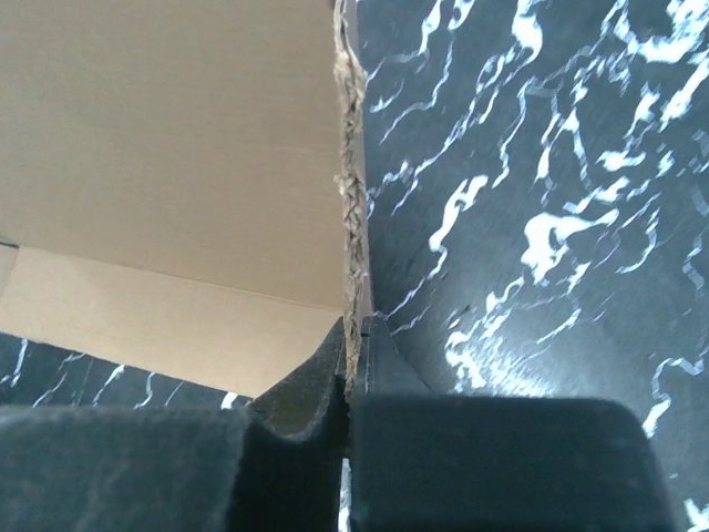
1. Distance of the surface at (495, 292) from the lens, in millimeters? Roughly is fine.
About 260 millimeters
2. distance from camera to the surface at (472, 171), in millimeters? Roughly is fine.
About 282 millimeters
3. the camera and the surface at (228, 343) more than 180 millimeters apart? (yes/no)
Yes
